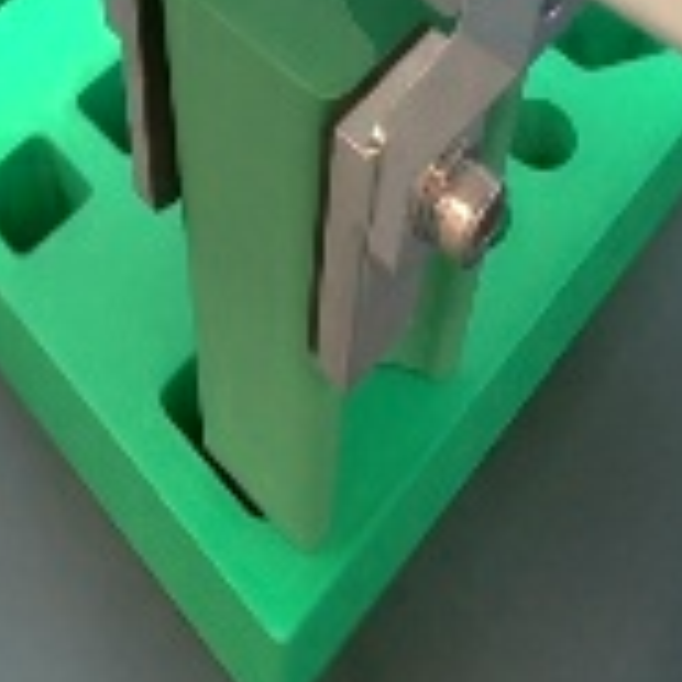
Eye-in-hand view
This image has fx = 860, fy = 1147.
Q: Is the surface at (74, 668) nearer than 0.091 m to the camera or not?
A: No.
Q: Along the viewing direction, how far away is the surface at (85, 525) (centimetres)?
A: 24.3 cm.
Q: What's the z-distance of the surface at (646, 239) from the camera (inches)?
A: 11.9 in.
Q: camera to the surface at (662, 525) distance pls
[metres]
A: 0.265 m.
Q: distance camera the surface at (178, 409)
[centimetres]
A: 21.6 cm.
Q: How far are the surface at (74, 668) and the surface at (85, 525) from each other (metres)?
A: 0.033 m.
